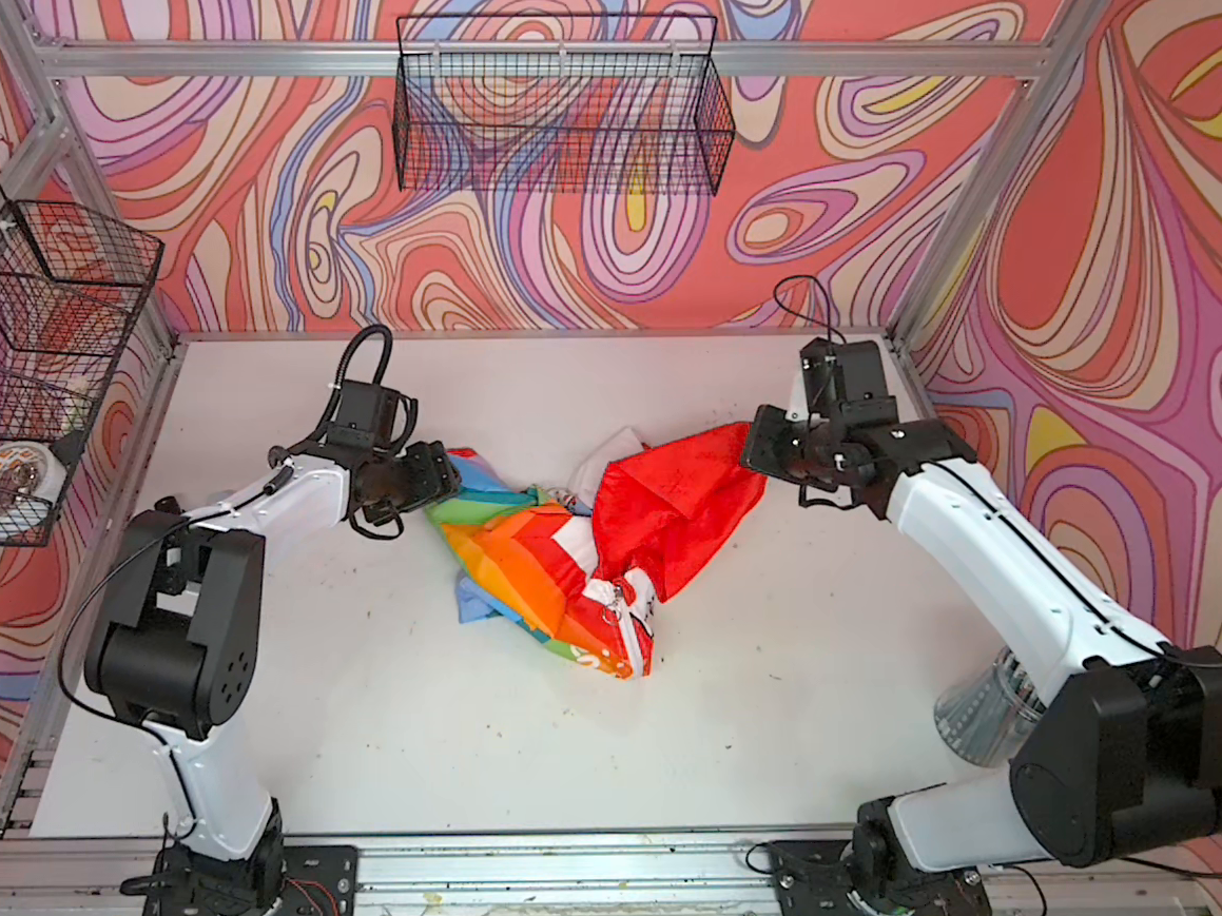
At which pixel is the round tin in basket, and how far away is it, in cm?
(16, 482), 71.7 cm
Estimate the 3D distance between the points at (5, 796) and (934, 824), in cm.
92.0
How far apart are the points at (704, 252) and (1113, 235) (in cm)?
48.2
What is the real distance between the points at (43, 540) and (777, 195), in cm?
97.6
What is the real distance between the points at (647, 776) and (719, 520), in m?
0.283
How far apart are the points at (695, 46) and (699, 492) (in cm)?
52.5
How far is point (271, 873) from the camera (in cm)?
67.4
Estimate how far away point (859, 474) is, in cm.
60.0
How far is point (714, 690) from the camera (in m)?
0.883
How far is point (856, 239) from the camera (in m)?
1.138
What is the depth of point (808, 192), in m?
1.066
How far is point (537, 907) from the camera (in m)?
0.745
